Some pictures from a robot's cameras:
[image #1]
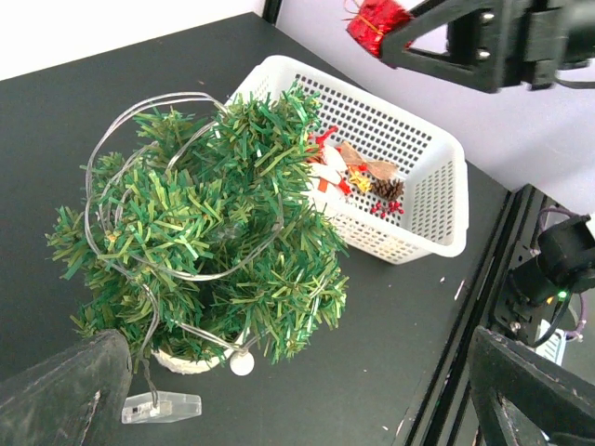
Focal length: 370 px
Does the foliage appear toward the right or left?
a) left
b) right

a) left

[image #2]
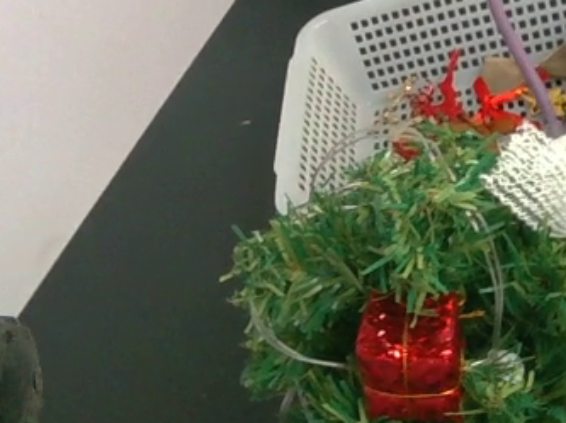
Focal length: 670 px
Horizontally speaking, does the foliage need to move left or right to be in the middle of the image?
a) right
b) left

b) left

